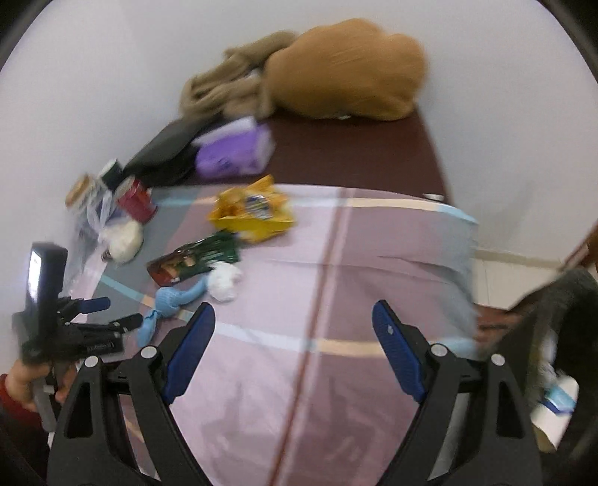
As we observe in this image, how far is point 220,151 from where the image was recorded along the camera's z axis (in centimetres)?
39.1

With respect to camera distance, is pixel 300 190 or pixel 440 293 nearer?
pixel 440 293

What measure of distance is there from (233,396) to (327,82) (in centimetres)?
56.9

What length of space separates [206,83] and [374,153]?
0.551 metres

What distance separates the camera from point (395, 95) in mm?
404

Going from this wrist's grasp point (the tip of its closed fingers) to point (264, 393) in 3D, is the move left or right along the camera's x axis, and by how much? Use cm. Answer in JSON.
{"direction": "left", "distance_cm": 3.5}

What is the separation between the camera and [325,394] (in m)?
0.195

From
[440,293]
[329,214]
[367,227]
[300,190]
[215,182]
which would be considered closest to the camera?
[440,293]

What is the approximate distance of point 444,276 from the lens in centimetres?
23.2

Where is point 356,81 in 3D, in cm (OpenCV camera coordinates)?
(12.8, -34.1, 38.6)

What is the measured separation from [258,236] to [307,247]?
0.066 m

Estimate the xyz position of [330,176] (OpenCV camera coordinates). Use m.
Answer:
(0.058, -0.112, 0.374)

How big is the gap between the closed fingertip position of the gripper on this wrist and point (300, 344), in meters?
0.126

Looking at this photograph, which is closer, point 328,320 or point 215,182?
point 328,320

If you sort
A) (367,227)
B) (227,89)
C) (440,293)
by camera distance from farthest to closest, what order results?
(227,89) > (367,227) > (440,293)

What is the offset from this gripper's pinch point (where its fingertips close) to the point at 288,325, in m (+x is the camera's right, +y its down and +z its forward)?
(-0.009, 0.055, 0.118)

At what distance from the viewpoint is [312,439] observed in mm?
168

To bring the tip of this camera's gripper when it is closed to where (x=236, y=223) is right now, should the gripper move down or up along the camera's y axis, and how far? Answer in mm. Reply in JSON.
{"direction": "up", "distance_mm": 62}

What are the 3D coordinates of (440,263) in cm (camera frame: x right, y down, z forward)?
(17.7, 2.5, 24.1)

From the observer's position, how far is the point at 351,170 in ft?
1.227

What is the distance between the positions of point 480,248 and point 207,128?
1363 millimetres

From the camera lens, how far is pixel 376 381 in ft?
0.627

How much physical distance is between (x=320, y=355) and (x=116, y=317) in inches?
13.45

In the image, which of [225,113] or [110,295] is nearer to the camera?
[110,295]

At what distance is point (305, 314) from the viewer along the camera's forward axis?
25.1 centimetres

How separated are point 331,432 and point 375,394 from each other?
5.9 cm

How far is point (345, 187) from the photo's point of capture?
1.106ft
